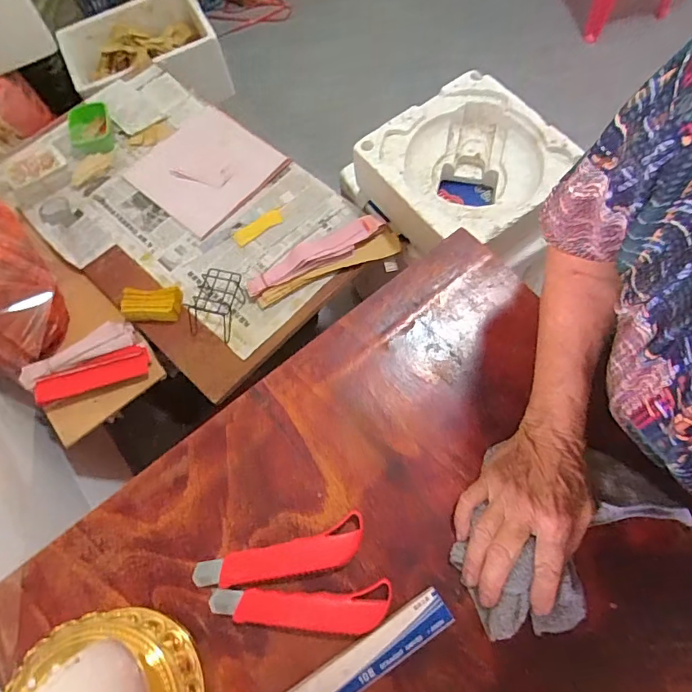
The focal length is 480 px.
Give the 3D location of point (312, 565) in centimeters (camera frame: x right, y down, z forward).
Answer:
(-2.8, 18.4, 40.0)

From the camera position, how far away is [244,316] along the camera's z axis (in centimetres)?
88.8

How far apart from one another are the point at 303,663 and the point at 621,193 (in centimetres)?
42.3

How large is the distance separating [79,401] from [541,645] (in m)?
0.801

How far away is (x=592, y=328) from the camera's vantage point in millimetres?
406

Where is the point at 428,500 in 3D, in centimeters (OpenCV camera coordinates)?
(7.4, 14.0, 43.0)

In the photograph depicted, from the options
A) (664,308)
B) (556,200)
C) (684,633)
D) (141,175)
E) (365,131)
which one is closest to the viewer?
(664,308)

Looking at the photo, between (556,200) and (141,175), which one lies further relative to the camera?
(141,175)

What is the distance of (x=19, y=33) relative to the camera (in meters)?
1.115

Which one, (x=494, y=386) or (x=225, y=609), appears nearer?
(x=225, y=609)

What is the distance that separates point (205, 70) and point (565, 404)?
1485 mm

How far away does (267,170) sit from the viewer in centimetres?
100.8

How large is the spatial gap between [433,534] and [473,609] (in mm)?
68

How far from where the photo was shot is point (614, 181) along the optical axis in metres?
0.279

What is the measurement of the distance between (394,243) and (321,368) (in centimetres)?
49.7

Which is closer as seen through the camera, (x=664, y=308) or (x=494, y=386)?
(x=664, y=308)

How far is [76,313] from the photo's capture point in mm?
947

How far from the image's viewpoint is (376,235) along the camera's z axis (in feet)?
2.967

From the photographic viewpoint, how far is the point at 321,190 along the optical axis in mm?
985

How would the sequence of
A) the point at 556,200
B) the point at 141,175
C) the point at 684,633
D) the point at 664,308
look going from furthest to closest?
the point at 141,175 → the point at 684,633 → the point at 556,200 → the point at 664,308

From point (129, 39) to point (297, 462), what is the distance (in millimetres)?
1482

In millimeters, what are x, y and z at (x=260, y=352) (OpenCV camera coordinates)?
(-153, 11, 853)

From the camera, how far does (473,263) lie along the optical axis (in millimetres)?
513
